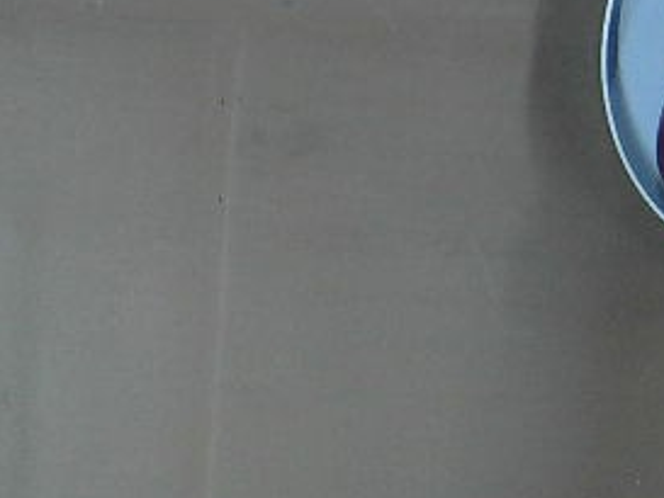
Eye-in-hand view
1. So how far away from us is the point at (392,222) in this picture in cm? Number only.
45.6
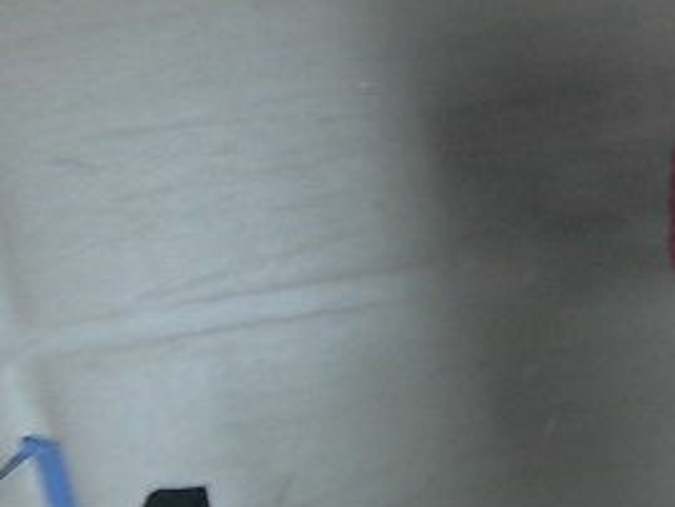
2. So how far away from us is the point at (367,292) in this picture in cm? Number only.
37.9
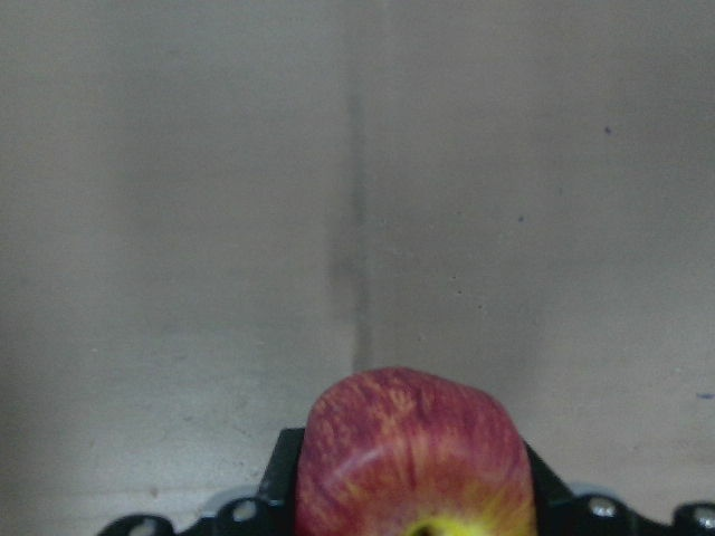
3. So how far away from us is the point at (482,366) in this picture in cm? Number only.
20.4
